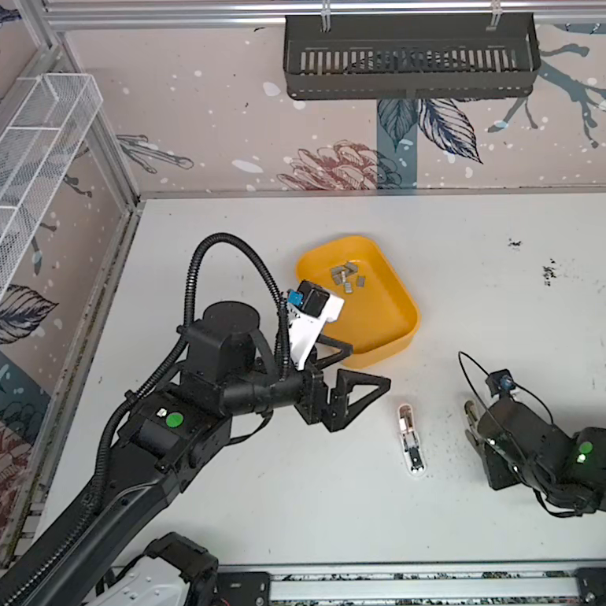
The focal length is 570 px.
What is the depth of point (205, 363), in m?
0.553
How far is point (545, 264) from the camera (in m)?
1.111
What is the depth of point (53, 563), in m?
0.440
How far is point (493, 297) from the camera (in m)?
1.069
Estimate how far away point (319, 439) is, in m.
0.917
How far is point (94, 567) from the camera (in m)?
0.463
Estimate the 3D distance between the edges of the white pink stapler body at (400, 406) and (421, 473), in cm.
10.3
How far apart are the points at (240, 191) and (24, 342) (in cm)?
51.6
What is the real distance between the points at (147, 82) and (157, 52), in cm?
7.1
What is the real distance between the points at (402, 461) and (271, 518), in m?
0.206
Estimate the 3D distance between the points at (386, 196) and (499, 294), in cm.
35.2
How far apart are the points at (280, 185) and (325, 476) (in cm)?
64.6
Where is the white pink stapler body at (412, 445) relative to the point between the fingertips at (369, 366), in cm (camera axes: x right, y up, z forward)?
6.3, -15.4, 16.1
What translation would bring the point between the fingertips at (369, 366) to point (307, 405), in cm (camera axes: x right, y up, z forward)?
-6.8, -2.7, -7.7
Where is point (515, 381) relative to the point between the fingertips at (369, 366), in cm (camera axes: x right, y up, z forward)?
19.8, -3.7, 7.5
